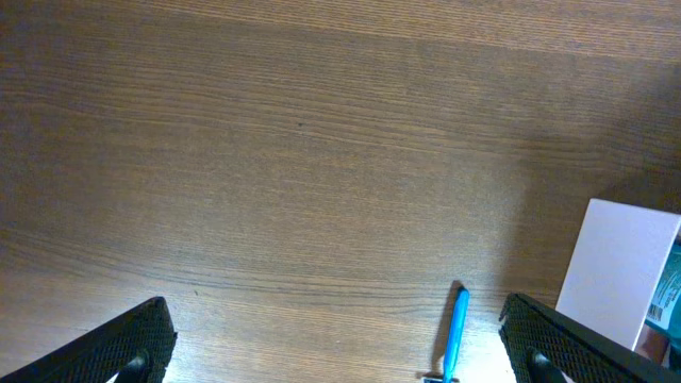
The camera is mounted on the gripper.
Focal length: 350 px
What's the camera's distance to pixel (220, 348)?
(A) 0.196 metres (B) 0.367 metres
B
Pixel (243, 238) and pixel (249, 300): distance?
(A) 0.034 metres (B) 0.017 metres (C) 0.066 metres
C
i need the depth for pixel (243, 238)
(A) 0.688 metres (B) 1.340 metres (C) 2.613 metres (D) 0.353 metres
D
